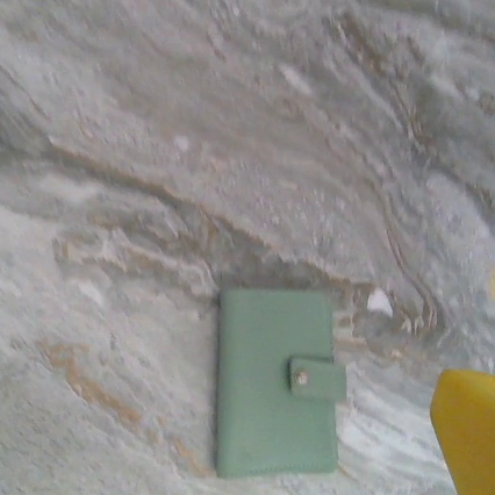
<question>Width of the card holder greater than 2 inches?
(1) No (2) Yes</question>
<answer>(2)</answer>
<question>Give me the depth of the card holder.
(1) 46.5 inches (2) 10.6 inches (3) 22.2 inches (4) 97.5 inches</question>
<answer>(2)</answer>
